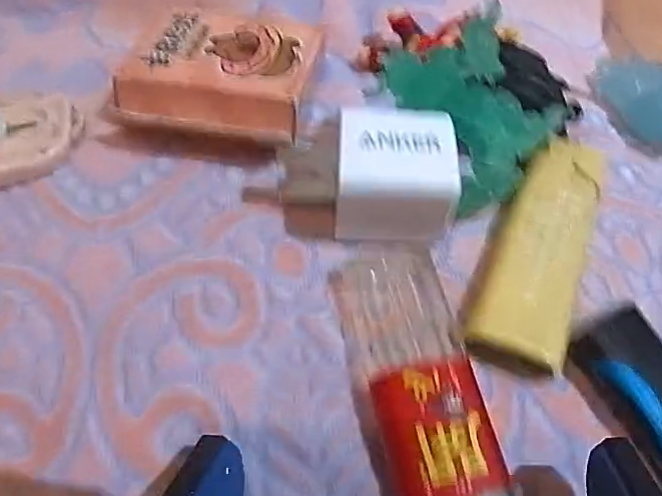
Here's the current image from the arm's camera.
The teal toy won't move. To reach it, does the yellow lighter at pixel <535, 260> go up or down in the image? up
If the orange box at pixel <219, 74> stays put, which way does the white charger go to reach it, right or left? left
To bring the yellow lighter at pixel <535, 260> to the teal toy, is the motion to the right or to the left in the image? right
